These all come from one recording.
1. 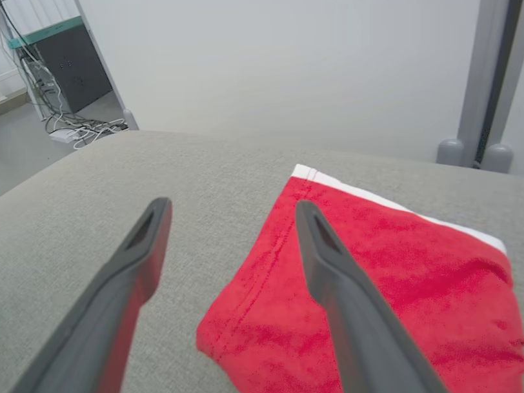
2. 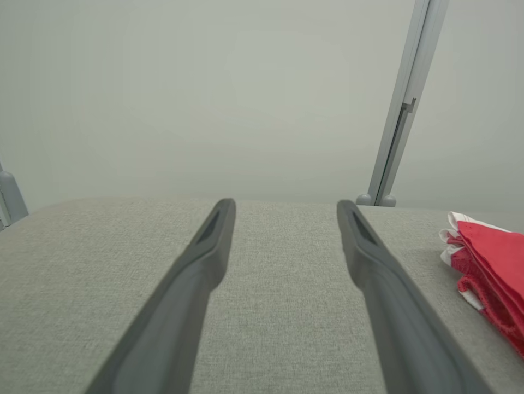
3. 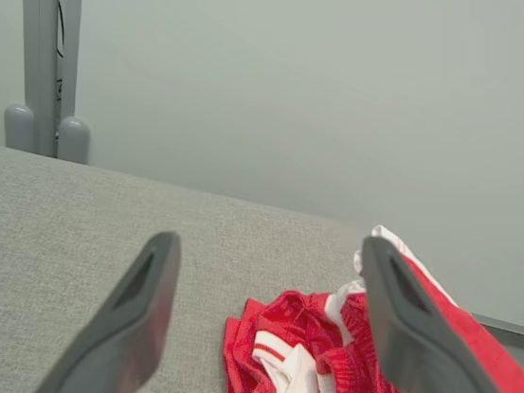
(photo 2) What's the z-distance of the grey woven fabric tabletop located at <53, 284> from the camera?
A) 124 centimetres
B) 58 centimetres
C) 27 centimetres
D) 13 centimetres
C
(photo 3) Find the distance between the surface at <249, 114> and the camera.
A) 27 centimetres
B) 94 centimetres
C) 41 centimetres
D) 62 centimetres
D
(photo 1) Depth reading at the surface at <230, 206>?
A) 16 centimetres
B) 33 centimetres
B
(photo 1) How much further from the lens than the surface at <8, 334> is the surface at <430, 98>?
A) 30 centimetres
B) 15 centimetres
A
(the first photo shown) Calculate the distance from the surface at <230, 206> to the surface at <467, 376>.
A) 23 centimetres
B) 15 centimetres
A
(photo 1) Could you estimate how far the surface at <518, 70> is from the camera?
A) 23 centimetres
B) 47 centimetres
B
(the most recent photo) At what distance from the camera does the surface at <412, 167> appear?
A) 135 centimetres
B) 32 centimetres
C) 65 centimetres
C
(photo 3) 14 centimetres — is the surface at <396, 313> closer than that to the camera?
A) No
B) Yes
B
